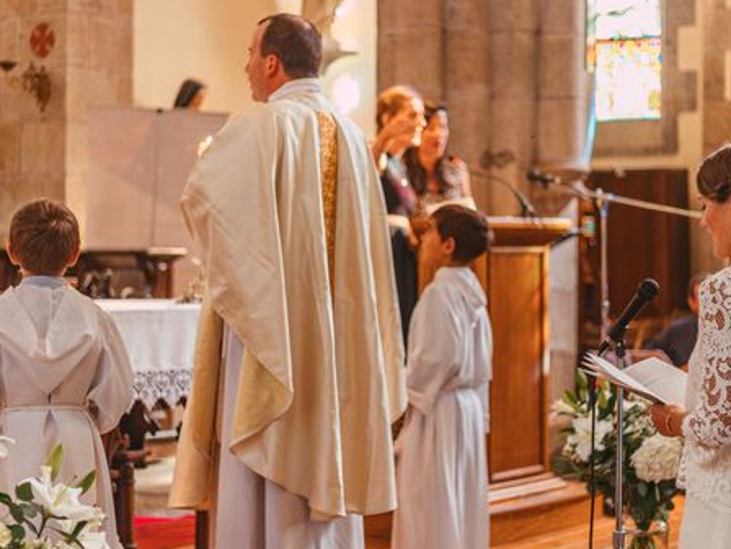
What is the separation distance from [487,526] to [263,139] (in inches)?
84.8

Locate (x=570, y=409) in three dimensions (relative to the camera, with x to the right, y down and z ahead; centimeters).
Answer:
(81, 53, 665)

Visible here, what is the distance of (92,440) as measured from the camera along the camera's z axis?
4668 mm

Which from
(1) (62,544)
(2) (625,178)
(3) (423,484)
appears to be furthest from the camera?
(2) (625,178)

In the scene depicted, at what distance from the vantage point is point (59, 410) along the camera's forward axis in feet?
15.1

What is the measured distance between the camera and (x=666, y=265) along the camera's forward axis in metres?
16.4

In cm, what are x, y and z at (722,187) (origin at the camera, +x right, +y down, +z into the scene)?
(79, -19, 370)

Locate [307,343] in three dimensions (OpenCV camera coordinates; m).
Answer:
(-0.17, 0.20, 4.81)

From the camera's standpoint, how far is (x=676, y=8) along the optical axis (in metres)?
17.4

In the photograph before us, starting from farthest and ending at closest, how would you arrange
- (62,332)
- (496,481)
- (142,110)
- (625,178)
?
(625,178) > (142,110) > (496,481) > (62,332)

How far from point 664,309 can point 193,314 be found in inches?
426

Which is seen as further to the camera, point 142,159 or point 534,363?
point 142,159

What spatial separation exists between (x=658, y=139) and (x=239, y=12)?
15.3 ft

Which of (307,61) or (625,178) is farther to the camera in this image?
(625,178)

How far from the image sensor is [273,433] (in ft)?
15.3

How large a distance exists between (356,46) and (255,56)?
480 inches

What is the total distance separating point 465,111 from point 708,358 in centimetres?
603

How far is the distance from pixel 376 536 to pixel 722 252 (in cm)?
411

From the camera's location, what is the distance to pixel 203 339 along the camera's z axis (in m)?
4.76

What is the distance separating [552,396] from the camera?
32.8ft

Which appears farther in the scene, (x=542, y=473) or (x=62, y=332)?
(x=542, y=473)

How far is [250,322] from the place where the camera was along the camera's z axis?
15.3 ft

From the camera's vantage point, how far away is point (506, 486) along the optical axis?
26.7ft
